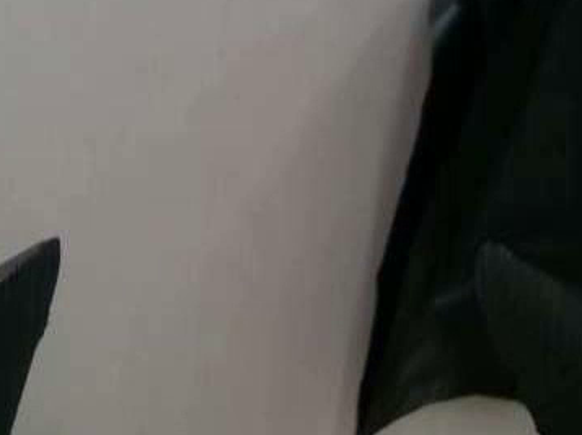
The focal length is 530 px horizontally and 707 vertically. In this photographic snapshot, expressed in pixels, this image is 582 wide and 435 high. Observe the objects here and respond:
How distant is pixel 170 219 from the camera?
1.431 feet

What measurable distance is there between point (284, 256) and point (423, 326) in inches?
4.67

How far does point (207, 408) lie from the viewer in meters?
0.49

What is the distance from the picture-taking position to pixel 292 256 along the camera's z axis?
1.493 feet

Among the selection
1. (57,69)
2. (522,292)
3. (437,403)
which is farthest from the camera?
(437,403)

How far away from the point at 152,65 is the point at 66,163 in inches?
3.76

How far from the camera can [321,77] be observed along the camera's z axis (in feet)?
1.35

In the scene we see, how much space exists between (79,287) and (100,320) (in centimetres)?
3.0

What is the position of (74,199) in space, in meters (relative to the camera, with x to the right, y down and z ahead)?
(-0.181, -0.011, 0.424)

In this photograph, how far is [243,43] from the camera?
15.69 inches

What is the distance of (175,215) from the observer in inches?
17.16

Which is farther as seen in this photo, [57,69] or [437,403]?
[437,403]

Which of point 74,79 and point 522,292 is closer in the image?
point 522,292

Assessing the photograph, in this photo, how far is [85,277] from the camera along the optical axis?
1.463ft

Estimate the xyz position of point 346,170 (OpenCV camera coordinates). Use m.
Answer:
(0.043, -0.028, 0.436)

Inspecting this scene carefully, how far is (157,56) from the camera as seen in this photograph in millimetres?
396

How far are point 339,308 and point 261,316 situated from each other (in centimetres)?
6.9

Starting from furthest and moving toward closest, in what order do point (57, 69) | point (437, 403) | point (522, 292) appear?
point (437, 403)
point (57, 69)
point (522, 292)

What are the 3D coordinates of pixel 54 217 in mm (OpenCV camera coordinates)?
(-200, 0, 427)

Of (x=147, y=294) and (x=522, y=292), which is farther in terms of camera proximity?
(x=147, y=294)

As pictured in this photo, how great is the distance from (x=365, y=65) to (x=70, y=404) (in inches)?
13.95

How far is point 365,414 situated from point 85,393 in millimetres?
262

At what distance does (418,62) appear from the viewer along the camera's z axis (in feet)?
1.36
